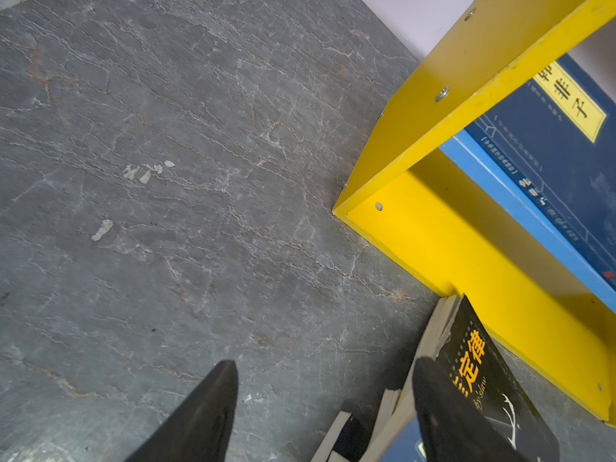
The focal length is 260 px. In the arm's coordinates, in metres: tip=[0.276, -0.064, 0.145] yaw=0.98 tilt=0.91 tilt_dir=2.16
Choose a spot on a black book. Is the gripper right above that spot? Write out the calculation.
Black book: pixel (477, 384)
Where the gripper would land: (242, 351)
Error right in the picture ≈ 0.229 m
Error up in the picture ≈ -0.035 m
Picture right, in the arm's axes = (cos(yaw), sin(yaw)) = (cos(0.98), sin(0.98)) = (0.557, 0.830)
Picture up, in the arm's axes = (-sin(yaw), cos(yaw)) = (-0.830, 0.557)
Move = error right × picture right + error up × picture up = 0.229 × (0.557, 0.830) + (-0.035) × (-0.830, 0.557) = (0.157, 0.171) m
Goal = tip + move = (0.276, -0.064) + (0.157, 0.171) = (0.433, 0.107) m
Length of the move = √(0.157² + 0.171²) = 0.232 m
Lined up (within 0.02 m)? 0.232 ≥ 0.02, so no
